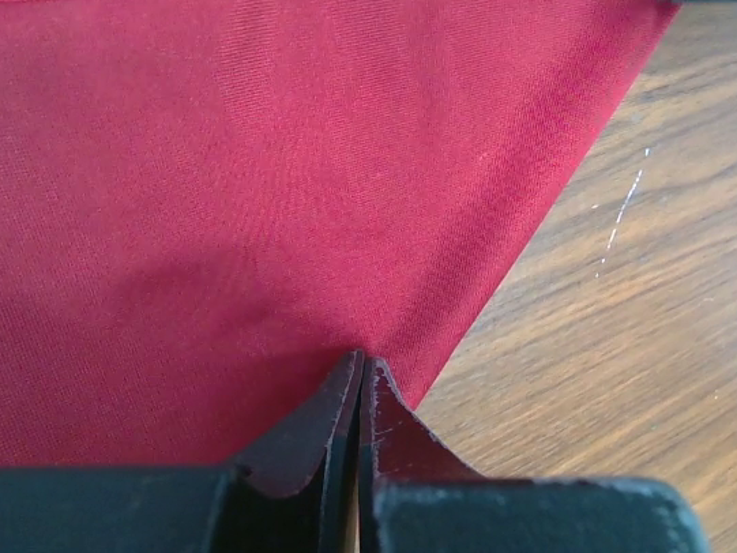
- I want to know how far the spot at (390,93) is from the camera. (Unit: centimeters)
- 12.9 centimeters
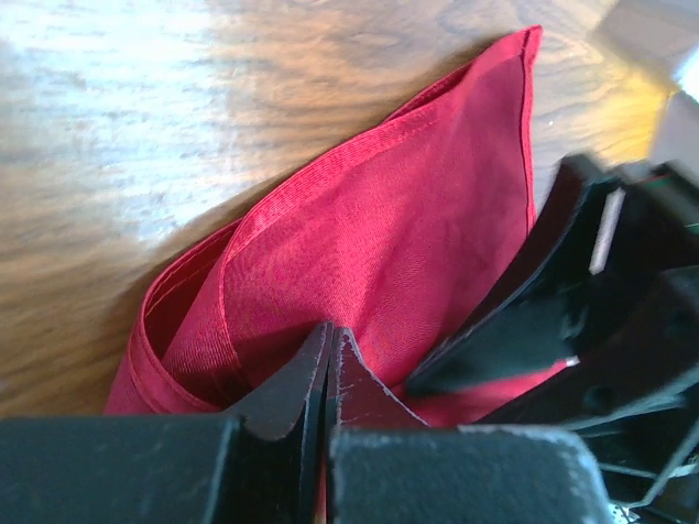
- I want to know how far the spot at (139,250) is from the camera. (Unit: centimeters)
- 10.2 centimeters
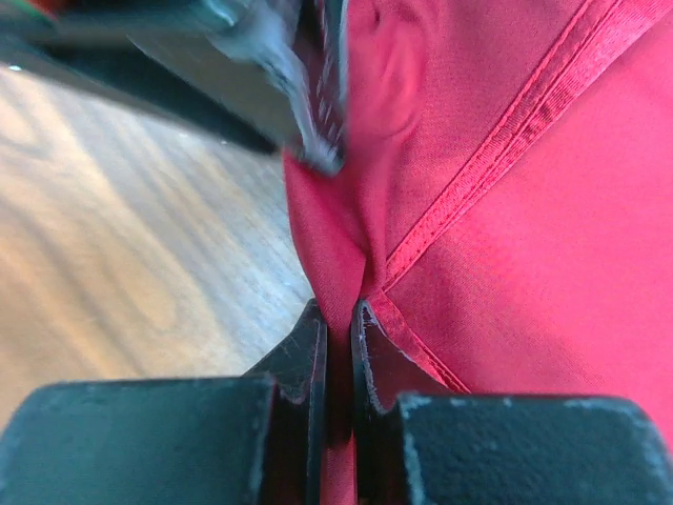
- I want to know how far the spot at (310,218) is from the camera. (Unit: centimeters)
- 13.3 centimeters
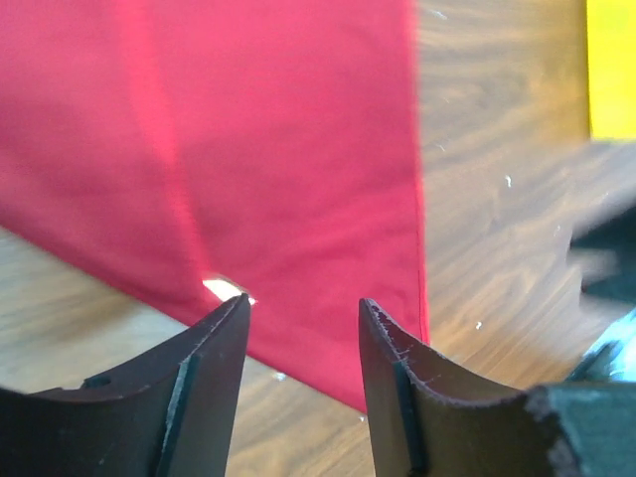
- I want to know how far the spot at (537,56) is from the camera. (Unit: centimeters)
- 37.3 centimeters
